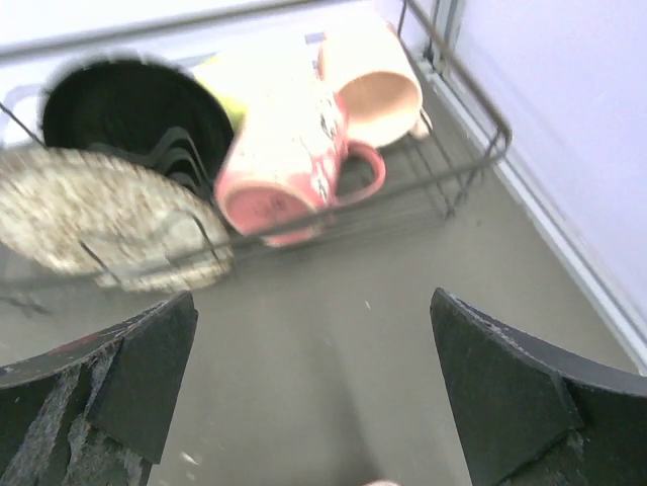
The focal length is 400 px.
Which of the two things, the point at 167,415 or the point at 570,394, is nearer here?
the point at 570,394

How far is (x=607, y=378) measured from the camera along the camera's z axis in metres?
0.07

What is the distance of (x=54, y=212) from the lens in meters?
0.27

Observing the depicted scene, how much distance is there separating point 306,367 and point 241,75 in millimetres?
249

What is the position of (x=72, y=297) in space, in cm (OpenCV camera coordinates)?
(-22.1, 4.5, 34.6)

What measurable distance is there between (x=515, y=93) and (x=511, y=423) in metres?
0.40

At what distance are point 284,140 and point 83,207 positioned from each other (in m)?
0.15

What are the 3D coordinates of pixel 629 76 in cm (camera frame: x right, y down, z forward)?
(22.2, -12.3, 28.5)

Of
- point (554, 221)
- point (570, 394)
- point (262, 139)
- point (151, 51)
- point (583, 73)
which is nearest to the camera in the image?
point (570, 394)

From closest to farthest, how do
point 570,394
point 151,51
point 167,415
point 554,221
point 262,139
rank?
point 570,394
point 167,415
point 262,139
point 554,221
point 151,51

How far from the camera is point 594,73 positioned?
310 millimetres

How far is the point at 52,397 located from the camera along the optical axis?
0.07m

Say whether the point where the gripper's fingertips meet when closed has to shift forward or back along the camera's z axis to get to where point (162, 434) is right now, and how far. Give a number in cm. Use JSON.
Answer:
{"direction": "back", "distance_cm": 3.1}

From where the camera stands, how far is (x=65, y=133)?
31.3cm

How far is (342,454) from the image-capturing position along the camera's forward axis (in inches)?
10.58

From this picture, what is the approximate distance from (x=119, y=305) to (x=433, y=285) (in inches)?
10.58

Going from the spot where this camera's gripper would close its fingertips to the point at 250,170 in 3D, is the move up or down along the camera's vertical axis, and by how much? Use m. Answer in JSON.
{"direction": "up", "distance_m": 0.071}

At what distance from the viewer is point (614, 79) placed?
296 mm

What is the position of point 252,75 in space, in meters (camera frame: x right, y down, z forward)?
(-0.061, -0.147, 0.340)

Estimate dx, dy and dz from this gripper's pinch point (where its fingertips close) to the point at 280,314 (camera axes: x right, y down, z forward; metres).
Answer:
(-0.032, 0.036, 0.178)

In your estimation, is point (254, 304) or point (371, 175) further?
point (371, 175)

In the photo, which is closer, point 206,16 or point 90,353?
point 90,353

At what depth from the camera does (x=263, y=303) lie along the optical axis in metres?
0.33

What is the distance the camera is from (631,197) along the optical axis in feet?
1.01

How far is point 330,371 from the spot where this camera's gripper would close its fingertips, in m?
0.17

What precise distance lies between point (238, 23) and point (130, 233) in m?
0.28

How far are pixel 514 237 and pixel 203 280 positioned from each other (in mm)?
278
